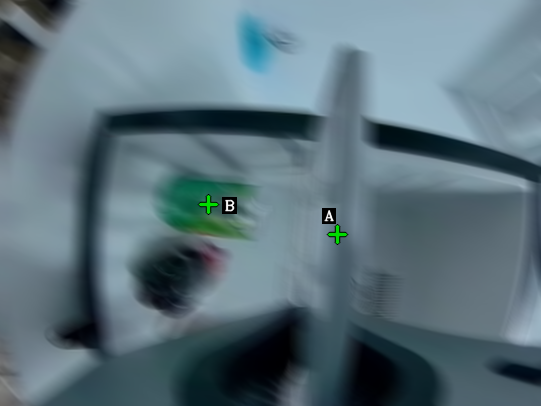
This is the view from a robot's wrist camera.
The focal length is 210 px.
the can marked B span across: 6.1 cm
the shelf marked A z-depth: 6.1 cm
